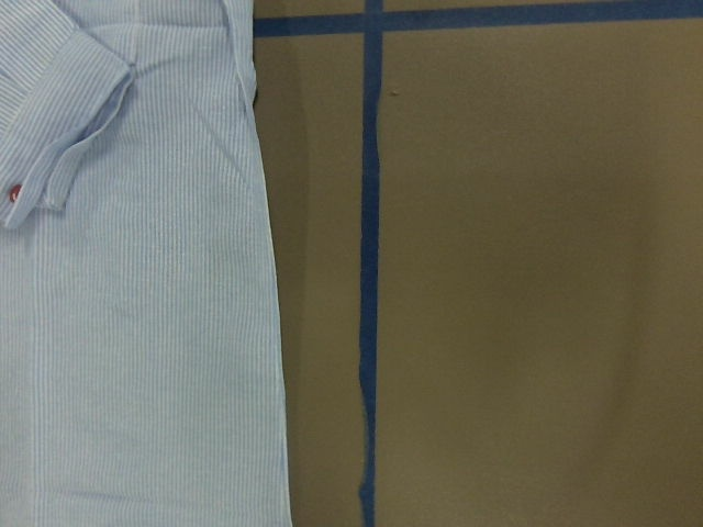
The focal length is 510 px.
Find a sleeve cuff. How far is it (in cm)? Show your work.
Position in the image: (71, 101)
Endpoints: (16, 113), (83, 151)
Size in the image = √((83 - 16)² + (151 - 113)²) = 77 px
Actual size ≈ 4.4 cm
Depth = focal length · actual size / size in the image = 510 · 4.4 / 77 = 29.1 cm
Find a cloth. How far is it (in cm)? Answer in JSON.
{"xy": [143, 395], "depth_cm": 29.9}
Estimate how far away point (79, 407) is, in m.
0.306
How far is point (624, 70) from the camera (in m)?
0.254
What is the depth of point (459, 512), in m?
0.278
